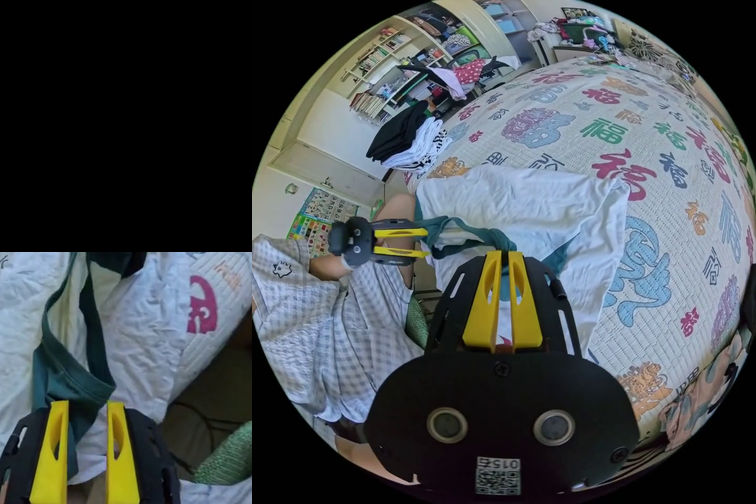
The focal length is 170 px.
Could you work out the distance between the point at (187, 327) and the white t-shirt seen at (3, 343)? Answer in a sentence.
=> Measured point to point, the point at (187, 327) and the white t-shirt seen at (3, 343) are 25.6cm apart.
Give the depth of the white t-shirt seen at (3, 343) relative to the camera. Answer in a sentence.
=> From the viewpoint of this photo, the white t-shirt seen at (3, 343) is 19.1cm away.
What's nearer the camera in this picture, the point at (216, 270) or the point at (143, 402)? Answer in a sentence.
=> Out of the point at (216, 270) and the point at (143, 402), closest to the camera is the point at (143, 402).
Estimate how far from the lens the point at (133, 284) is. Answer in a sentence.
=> From where the picture was taken, the point at (133, 284) is about 23.7cm away.
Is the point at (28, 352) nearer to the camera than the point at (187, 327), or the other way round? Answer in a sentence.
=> Of the point at (187, 327) and the point at (28, 352), the one in front from the camera's view is the point at (28, 352).
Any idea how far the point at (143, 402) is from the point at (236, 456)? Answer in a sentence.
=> Between the point at (143, 402) and the point at (236, 456), the distance is 16.1cm.
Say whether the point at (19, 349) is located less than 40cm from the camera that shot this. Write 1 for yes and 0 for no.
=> 1
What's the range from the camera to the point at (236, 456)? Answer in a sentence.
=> The range from the camera to the point at (236, 456) is 21.2cm.
